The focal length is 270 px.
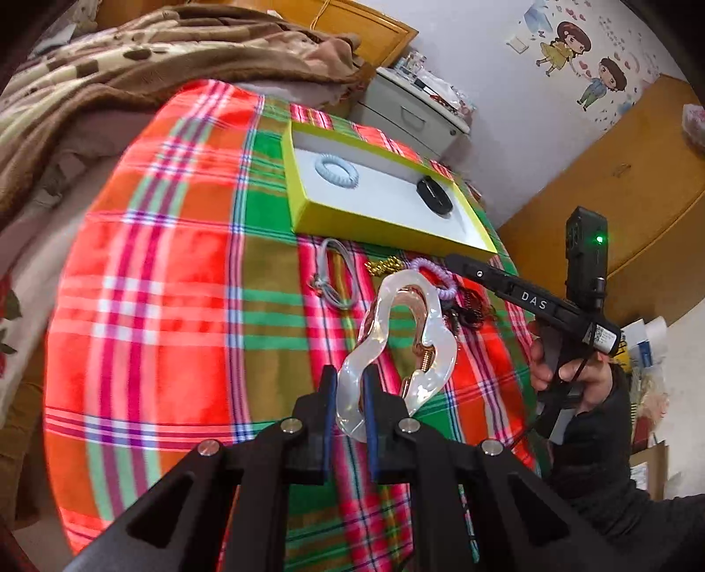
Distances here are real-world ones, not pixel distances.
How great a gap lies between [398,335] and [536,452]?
251 mm

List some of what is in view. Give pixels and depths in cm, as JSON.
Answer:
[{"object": "plaid bedspread", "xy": [168, 308], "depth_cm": 13.2}]

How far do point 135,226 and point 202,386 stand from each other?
119 millimetres

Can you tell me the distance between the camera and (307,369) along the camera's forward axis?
162 millimetres

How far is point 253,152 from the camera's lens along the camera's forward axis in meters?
0.234

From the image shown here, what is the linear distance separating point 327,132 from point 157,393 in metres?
0.304

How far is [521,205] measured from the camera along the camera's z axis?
127.2 centimetres

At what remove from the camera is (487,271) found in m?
0.208

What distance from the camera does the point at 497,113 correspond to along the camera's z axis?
38.19 inches

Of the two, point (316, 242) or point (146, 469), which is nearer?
point (146, 469)

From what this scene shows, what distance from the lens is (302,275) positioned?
0.193 meters

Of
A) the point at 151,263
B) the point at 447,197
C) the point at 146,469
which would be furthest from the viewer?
the point at 447,197

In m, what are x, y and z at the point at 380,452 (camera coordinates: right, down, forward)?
(0.009, 0.042, 0.067)

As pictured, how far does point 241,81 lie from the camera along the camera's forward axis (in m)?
0.359

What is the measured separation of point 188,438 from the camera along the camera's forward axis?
10.5 centimetres

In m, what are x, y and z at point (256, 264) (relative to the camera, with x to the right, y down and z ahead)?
(-0.063, -0.026, 0.177)

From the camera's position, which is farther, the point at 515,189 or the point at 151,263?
the point at 515,189

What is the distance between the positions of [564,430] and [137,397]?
335 mm
